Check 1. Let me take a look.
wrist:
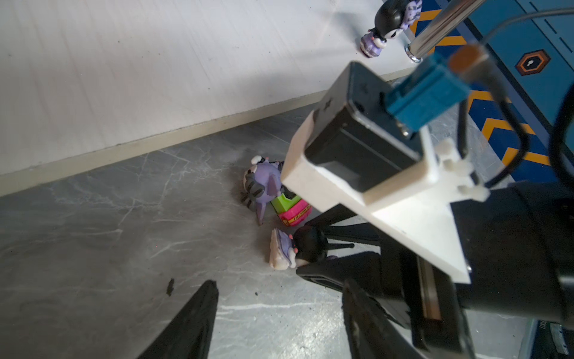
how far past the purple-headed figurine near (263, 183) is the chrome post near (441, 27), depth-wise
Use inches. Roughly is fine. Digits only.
4
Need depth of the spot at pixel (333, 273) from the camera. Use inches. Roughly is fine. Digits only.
5
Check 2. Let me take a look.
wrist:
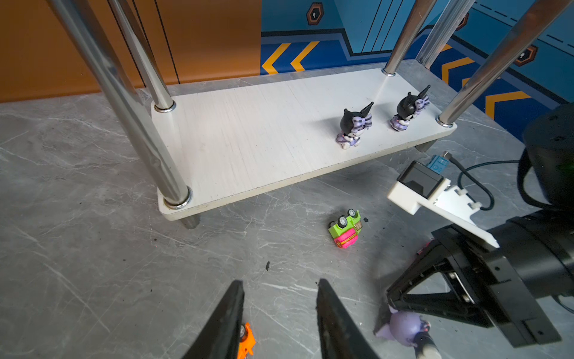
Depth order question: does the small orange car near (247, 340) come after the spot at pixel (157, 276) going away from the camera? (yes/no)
No
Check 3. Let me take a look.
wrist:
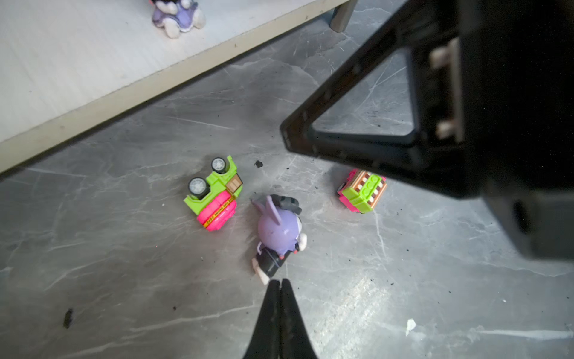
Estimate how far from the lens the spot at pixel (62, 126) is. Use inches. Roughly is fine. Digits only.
5
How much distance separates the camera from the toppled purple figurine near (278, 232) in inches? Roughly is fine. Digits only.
6
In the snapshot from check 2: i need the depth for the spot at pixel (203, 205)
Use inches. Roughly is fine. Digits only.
9
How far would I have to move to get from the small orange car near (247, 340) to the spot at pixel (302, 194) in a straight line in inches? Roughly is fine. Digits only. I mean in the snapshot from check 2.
8
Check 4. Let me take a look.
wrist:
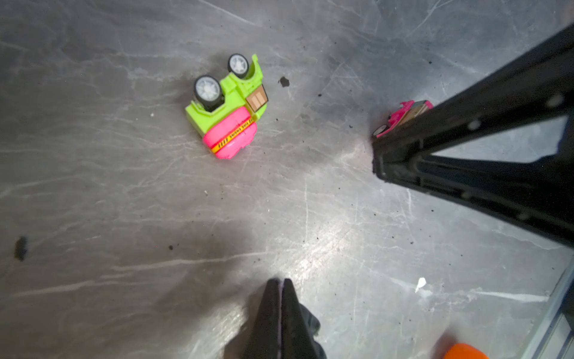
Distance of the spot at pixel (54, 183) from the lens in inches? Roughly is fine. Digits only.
4
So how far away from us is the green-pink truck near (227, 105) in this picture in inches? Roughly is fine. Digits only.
4
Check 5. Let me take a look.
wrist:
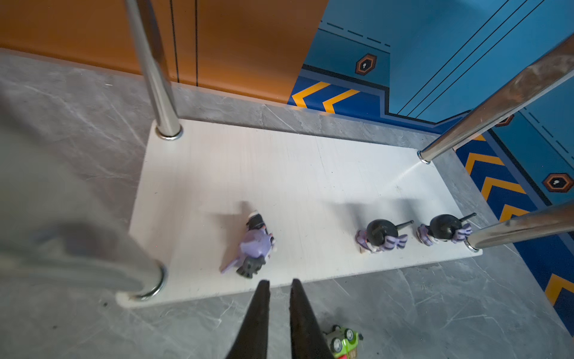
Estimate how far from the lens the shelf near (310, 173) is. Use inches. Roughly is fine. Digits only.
12
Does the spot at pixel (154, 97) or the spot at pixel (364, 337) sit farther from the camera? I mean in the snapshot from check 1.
spot at pixel (154, 97)
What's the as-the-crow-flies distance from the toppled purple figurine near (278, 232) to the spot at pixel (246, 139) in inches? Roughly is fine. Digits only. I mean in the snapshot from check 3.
4
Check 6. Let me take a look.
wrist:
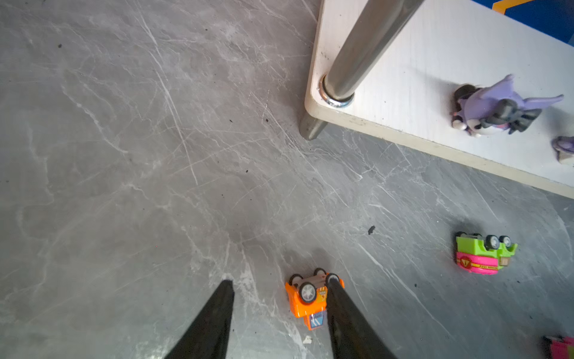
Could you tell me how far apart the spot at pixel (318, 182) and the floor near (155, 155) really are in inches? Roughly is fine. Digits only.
6
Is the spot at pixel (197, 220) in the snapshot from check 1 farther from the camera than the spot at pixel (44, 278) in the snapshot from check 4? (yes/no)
Yes
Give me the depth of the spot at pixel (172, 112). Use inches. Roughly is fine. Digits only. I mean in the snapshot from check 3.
8
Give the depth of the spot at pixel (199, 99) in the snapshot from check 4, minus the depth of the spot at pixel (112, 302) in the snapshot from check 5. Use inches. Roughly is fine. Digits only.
-4
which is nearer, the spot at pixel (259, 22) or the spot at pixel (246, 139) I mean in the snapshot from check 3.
spot at pixel (259, 22)
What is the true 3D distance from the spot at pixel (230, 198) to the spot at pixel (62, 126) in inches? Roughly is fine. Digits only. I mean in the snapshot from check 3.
4
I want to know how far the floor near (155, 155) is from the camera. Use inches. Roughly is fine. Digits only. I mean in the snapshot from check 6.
7
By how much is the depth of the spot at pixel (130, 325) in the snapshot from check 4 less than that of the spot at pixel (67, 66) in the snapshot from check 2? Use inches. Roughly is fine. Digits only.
11
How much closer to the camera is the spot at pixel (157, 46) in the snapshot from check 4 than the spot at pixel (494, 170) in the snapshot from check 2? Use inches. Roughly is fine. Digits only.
11
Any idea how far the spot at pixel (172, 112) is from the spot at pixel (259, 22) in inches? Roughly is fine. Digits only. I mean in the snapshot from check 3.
4
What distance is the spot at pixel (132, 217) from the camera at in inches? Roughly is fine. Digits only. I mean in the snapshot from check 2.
11
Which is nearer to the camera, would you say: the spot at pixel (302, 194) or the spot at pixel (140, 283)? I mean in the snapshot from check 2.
spot at pixel (140, 283)
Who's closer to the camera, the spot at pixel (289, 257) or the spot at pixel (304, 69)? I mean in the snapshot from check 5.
spot at pixel (289, 257)
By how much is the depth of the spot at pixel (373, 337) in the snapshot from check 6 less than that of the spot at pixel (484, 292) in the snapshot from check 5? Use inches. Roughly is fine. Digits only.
12
